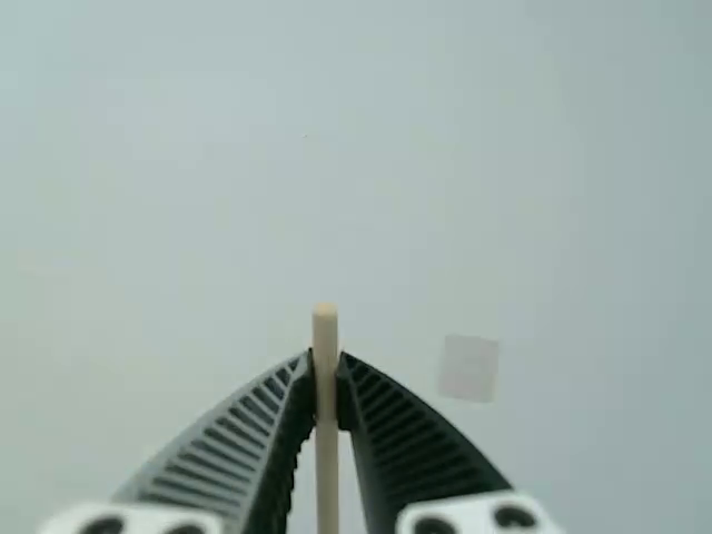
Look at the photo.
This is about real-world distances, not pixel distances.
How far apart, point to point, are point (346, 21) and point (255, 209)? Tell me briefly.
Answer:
It's about 18.9 cm.
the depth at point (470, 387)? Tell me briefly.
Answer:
Approximately 46.7 cm.
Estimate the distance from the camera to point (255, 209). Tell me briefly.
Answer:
That's 44.6 cm.
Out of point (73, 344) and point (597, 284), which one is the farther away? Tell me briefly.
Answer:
Point (597, 284) is deeper.
